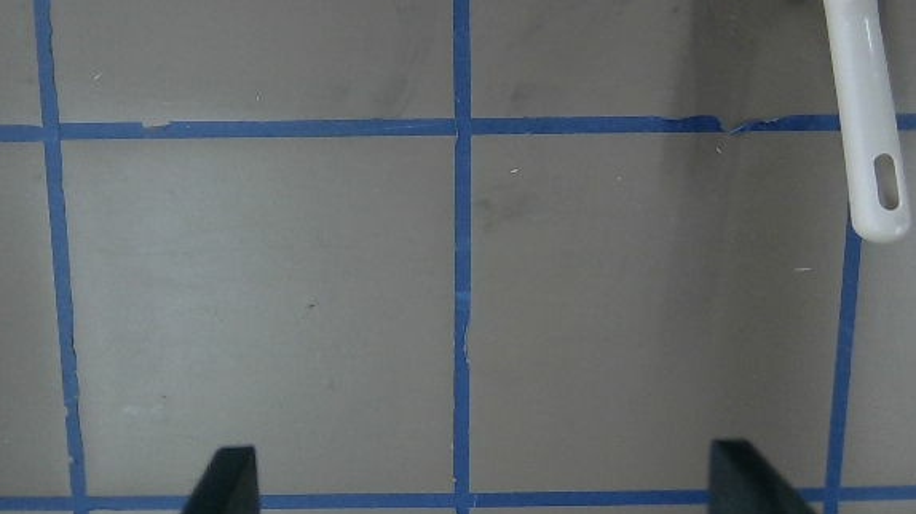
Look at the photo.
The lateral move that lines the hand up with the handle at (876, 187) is 21.0 cm to the right.
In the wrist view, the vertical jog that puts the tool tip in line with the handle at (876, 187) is 4.1 cm up.
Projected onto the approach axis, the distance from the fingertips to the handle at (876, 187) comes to 20.6 cm.
